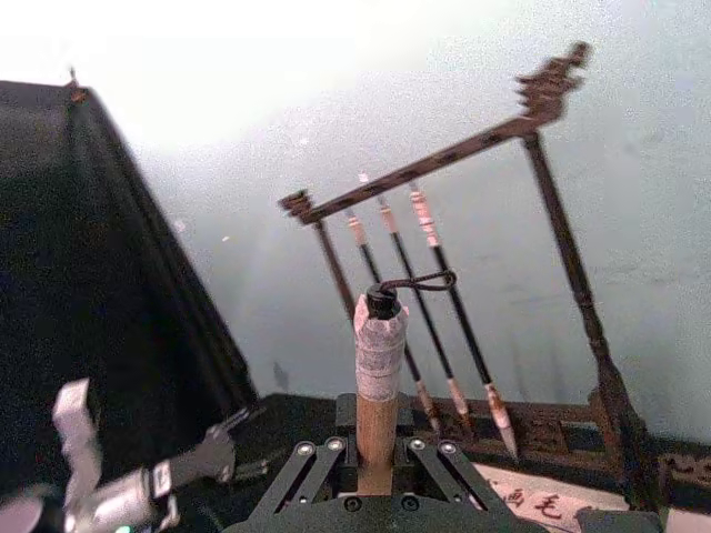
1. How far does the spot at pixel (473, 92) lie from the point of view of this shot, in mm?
437 millimetres from the camera.
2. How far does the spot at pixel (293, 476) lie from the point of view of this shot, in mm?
119 millimetres from the camera.
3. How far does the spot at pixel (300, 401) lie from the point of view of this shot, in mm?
923 millimetres from the camera.
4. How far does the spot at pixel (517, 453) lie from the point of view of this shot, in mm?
403 millimetres from the camera.
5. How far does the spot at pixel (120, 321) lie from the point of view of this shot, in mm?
991 millimetres from the camera.
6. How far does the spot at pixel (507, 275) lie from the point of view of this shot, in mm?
493 millimetres from the camera.
